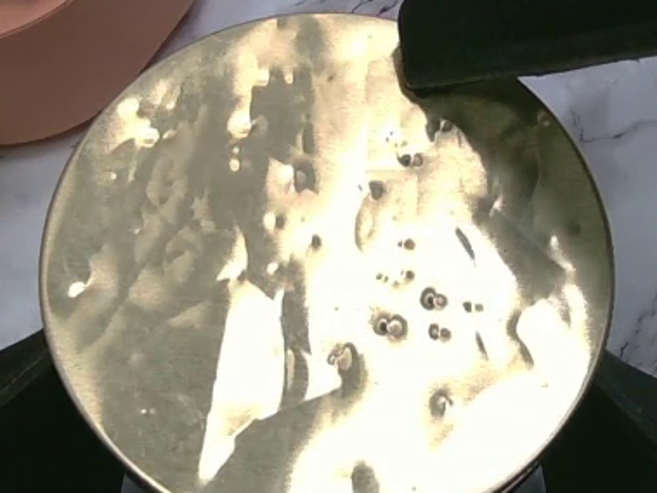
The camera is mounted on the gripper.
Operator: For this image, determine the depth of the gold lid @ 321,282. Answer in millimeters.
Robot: 94 mm
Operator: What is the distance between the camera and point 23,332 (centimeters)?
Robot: 16.0 cm
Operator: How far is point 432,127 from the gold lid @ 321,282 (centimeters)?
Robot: 3.0 cm
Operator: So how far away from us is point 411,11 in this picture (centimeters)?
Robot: 9.9 cm
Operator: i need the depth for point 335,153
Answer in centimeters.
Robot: 10.2 cm
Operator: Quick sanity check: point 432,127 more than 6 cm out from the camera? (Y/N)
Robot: Y
